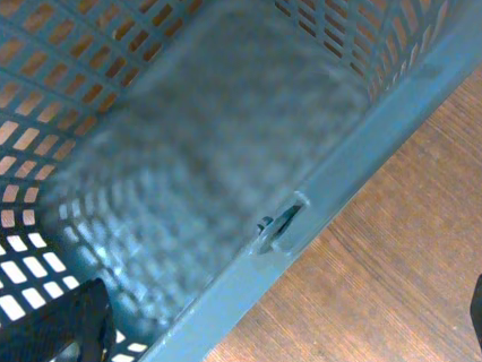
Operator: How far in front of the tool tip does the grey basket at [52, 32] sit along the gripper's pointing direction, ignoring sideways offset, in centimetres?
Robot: 25.5cm
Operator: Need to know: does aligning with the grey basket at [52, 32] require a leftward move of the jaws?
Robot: Yes
